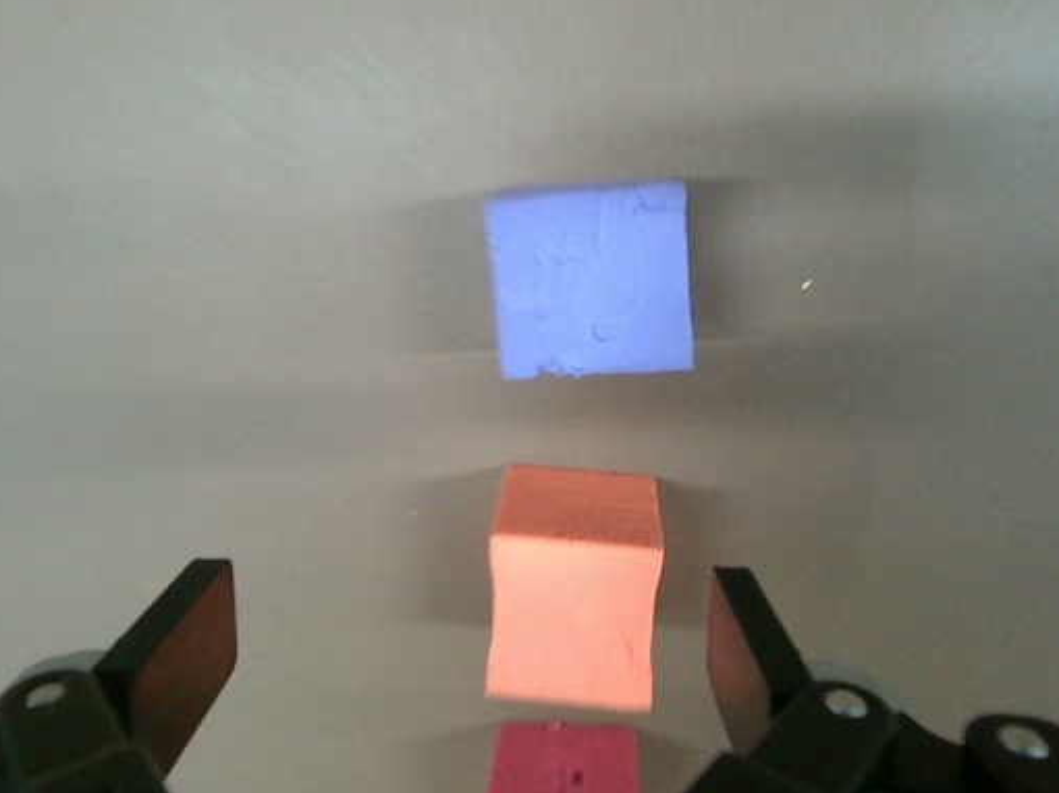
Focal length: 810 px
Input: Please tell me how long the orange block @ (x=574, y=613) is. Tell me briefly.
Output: 3.3 in, roughly.
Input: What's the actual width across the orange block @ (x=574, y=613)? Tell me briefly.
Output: Around 2.2 in across.
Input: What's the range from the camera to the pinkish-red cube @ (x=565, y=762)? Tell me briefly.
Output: About 13.0 in from the camera.
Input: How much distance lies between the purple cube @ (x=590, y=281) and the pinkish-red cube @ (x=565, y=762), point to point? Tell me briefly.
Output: They're about 8.4 in apart.
